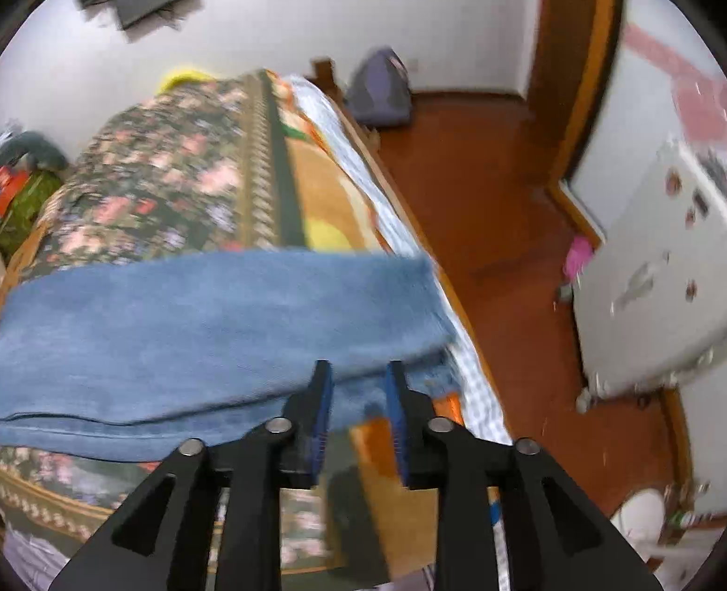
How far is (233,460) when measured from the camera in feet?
0.202

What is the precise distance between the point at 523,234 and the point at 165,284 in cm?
116.4

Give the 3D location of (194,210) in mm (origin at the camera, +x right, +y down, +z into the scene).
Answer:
(-216, -110, 311)

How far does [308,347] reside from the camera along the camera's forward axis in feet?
0.666

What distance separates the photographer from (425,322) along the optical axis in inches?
8.80

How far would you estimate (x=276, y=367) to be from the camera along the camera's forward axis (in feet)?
0.631

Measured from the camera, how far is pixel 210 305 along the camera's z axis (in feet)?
0.695

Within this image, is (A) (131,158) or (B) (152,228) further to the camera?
(A) (131,158)

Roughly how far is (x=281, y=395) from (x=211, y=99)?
66.2 cm

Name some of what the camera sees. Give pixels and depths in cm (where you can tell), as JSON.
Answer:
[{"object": "white cabinet", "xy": [654, 271]}, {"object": "jeans", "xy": [201, 318], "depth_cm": 20.6}, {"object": "red-brown floor", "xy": [495, 201], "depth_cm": 109.6}, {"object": "backpack", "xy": [381, 89], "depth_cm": 116.9}]

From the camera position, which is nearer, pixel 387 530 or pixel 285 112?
pixel 387 530

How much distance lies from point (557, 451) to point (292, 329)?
91.2 centimetres

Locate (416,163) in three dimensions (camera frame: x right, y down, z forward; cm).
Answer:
(24.8, -61.0, 122.3)

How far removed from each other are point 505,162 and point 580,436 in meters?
1.261

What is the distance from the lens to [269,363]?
0.193 meters

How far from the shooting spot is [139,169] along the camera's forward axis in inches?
15.23

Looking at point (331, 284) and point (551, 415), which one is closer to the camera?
point (331, 284)

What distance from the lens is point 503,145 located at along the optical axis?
129.4 centimetres
